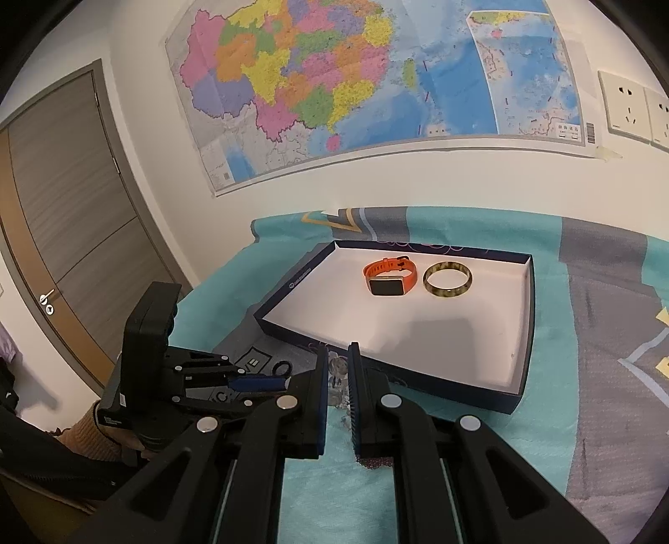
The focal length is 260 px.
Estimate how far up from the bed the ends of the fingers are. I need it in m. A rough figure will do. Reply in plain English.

I'd estimate 0.10 m.

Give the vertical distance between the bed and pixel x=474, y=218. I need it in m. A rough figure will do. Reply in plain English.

It's 0.03 m up.

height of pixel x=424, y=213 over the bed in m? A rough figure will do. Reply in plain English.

Its height is 0.04 m.

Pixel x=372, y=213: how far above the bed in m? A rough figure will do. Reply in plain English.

Its height is 0.04 m.

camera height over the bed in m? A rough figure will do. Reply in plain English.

It's 0.20 m up.

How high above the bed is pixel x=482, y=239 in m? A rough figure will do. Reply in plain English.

It's 0.00 m up.

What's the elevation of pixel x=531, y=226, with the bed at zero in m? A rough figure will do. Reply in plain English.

Its height is 0.03 m.

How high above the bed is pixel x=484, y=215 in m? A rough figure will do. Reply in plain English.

It's 0.04 m up.

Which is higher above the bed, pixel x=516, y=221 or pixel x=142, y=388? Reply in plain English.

Pixel x=142, y=388 is higher.

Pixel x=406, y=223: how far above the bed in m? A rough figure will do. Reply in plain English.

Its height is 0.02 m.

